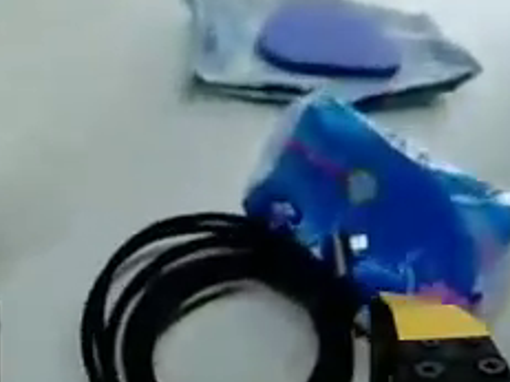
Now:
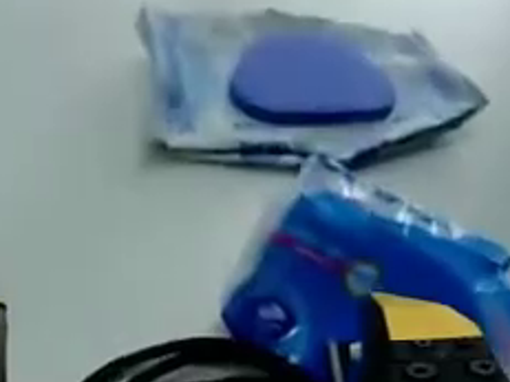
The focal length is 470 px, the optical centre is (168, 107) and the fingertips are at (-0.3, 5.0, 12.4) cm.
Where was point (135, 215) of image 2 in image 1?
[173, 133]
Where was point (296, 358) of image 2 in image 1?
[304, 243]
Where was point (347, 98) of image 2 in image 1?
[358, 57]
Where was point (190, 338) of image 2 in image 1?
[215, 214]
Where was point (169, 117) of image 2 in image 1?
[205, 59]
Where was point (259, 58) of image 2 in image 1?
[284, 22]
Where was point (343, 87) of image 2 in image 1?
[355, 49]
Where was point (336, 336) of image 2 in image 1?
[339, 230]
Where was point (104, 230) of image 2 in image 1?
[146, 143]
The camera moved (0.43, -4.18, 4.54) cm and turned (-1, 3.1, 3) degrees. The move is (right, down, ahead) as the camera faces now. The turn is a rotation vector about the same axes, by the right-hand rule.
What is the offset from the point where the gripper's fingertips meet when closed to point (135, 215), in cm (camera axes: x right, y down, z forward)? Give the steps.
In image 1: (173, 133)
Lens distortion: small
With the camera's turn undone = (173, 133) rotated by (1, -3.1, -3) degrees = (149, 125)
Disparity in y = 125 - 215 = -90 px
Pixels from centre = 125 - 107 = 18 px
Depth = (focal length * move down - pixels from centre * move ahead) / disparity = (470 * (-4.18) - 18 * 4.54) / (-90) = (-1964.6 - 81.72) / (-90) = -2046.32 / (-90) = 22.7 cm
Right of the camera = (x - centre x) * depth / focal length = (135 - 168) * 22.7 / 470 = -1.6 cm
Down from the camera = (y - centre y) * depth / focal length = (215 - 107) * 22.7 / 470 = 5.2 cm
Offset = (right, down, depth) - fingertips = (-1.6, 5.2, 22.7) - (-0.3, 5.0, 12.4) = (-1.3, 0.2, 10.3) cm
Would closing now pinch that exact spot? no
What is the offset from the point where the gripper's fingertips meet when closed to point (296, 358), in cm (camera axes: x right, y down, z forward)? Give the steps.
In image 1: (304, 243)
Lens distortion: too large to triangulate
Depth by eye: about 15.9 cm
Right of the camera: about 5.0 cm
Down from the camera: about 9.8 cm
Offset = (right, down, depth) - fingertips = (5.0, 9.8, 15.9) - (-0.3, 5.0, 12.4) = (5.3, 4.8, 3.5) cm
Would closing now pinch that exact spot? no
